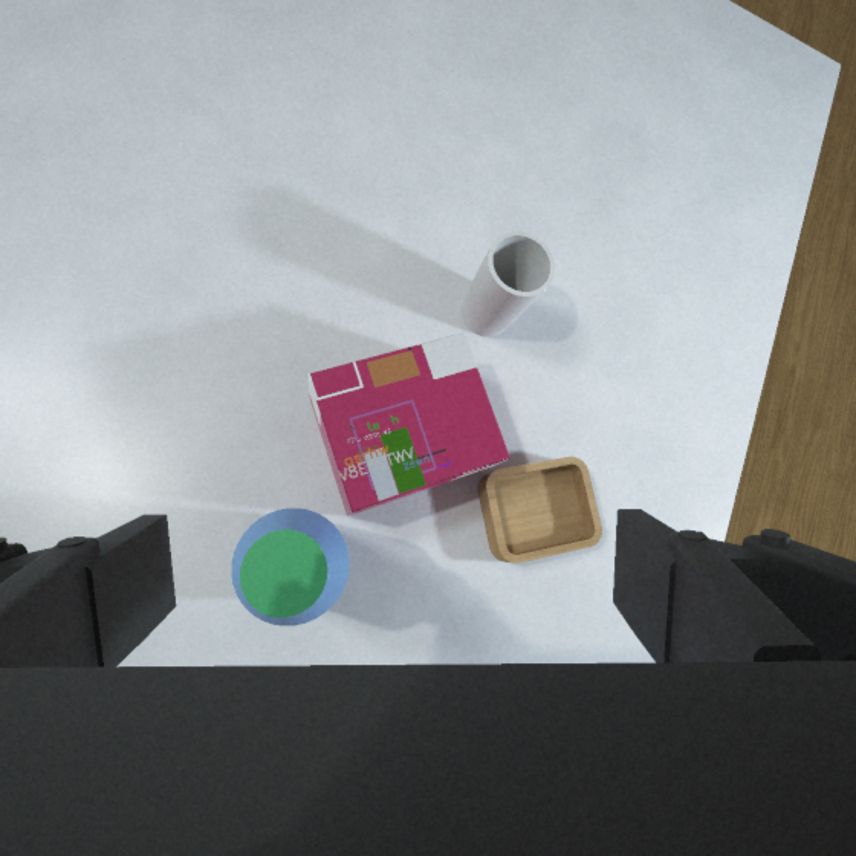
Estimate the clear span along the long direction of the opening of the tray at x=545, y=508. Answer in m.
approx. 0.065 meters
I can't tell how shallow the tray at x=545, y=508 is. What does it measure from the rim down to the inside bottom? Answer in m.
approx. 0.015 meters
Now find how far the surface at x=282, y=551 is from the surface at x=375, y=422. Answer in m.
approx. 0.130 meters
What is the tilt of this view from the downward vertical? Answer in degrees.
approx. 16 degrees
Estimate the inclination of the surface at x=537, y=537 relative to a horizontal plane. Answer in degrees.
approx. 0 degrees
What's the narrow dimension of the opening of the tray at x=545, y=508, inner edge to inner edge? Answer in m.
approx. 0.052 meters
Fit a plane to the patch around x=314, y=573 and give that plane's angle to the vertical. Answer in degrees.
approx. 90 degrees
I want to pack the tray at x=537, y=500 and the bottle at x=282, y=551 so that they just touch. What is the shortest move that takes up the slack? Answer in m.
approx. 0.100 meters
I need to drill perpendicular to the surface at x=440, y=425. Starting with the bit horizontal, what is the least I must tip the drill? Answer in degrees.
approx. 90 degrees
